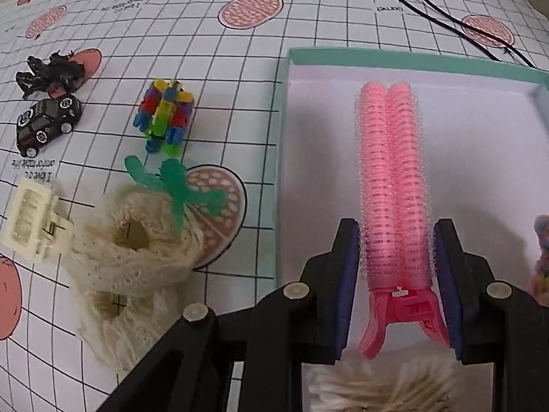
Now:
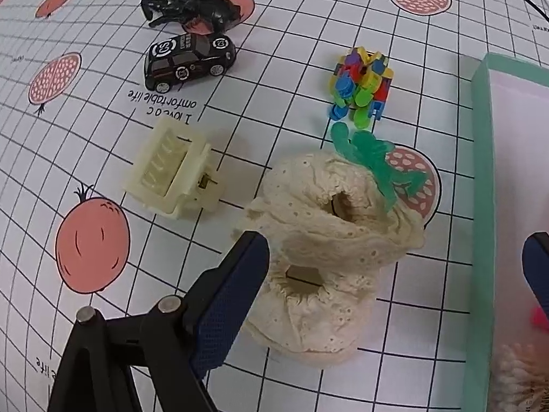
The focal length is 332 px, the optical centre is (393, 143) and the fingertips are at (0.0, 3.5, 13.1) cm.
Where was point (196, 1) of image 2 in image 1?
[49, 69]
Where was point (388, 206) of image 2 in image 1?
[180, 227]
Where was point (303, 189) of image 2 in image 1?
[96, 223]
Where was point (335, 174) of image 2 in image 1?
[126, 204]
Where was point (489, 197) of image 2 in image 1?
[273, 203]
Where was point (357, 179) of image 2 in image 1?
[148, 205]
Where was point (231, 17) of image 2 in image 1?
[77, 75]
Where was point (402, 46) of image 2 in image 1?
[220, 65]
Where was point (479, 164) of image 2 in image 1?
[280, 169]
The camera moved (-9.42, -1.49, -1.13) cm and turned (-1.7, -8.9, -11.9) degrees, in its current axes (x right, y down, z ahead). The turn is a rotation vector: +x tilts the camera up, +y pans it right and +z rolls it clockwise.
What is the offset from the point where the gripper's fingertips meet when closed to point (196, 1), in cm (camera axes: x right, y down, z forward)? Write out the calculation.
Match in image 1: (49, 69)
Lens distortion: too large to triangulate
Estimated depth ≈ 21.9 cm
Right of the camera ≈ -16.1 cm
Down from the camera ≈ -11.6 cm
From the fingertips = (right, down, depth) - fingertips = (-16.1, -11.6, 21.9) - (0.0, 3.5, 13.1) = (-16.1, -15.1, 8.8) cm
Between the fingers? no
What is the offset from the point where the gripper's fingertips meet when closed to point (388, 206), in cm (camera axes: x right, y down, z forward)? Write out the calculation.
Match in image 1: (180, 227)
Lens distortion: too large to triangulate
Estimated depth ≈ 17.4 cm
Right of the camera = (x - centre x) × depth / focal length = (388 - 393) × 17.4 / 332 = -0.3 cm
Down from the camera = (y - centre y) × depth / focal length = (206 - 143) × 17.4 / 332 = 3.3 cm
From the fingertips = (right, down, depth) - fingertips = (-0.3, 3.3, 17.4) - (0.0, 3.5, 13.1) = (-0.3, -0.2, 4.3) cm
Between the fingers? no
